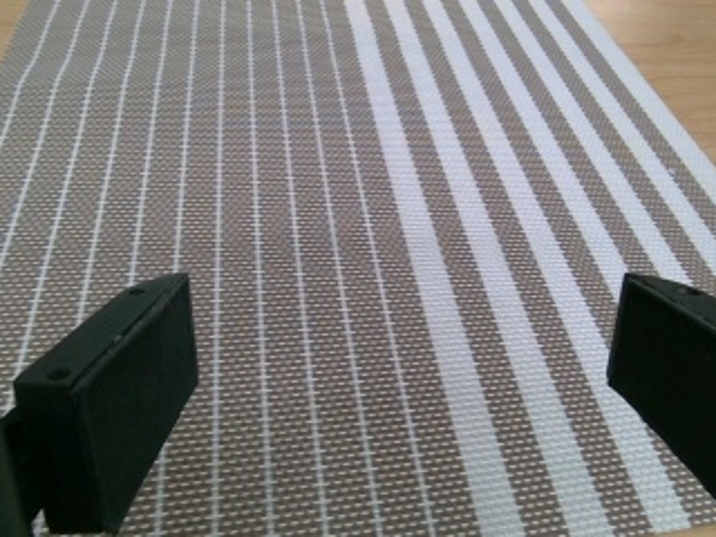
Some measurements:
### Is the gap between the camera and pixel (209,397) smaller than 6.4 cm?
No.

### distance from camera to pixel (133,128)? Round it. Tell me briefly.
Around 19 cm.

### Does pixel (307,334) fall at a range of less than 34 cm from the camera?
Yes.

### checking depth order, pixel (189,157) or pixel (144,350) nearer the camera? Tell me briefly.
Pixel (144,350) is nearer the lens.

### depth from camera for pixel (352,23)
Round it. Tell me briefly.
It's about 25 cm away.

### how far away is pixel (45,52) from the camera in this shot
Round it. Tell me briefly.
Somewhere near 21 cm.

